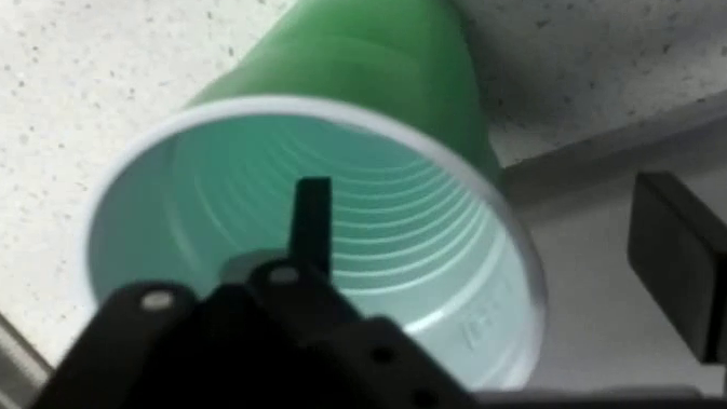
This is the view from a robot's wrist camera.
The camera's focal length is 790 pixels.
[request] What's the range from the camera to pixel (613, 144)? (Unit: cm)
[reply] 25.7 centimetres
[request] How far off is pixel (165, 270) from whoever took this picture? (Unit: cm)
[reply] 18.1 centimetres
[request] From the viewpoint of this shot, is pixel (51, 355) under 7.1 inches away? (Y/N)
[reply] N
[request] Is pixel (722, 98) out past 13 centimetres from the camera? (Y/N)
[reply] Y
